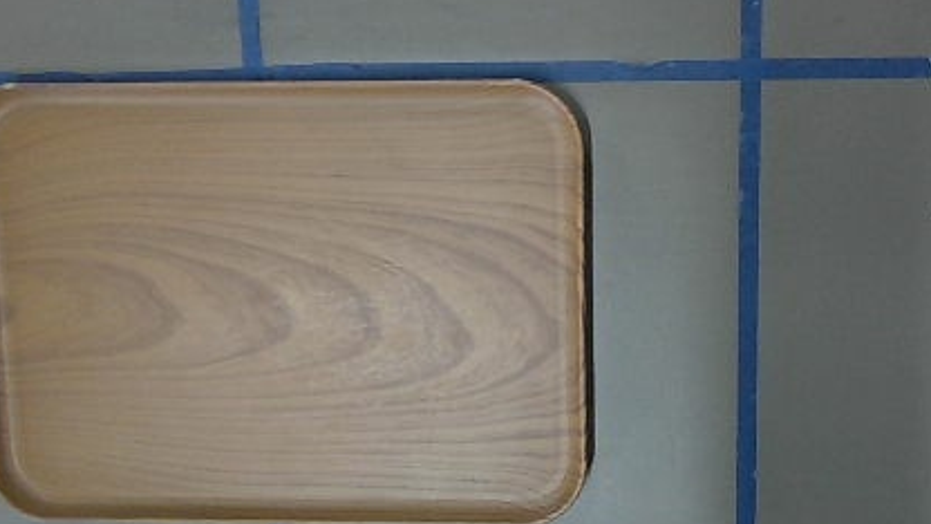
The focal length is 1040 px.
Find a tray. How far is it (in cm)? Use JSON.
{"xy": [271, 301], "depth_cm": 52.6}
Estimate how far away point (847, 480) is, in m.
0.529
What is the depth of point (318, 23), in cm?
50.7
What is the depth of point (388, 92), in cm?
50.9
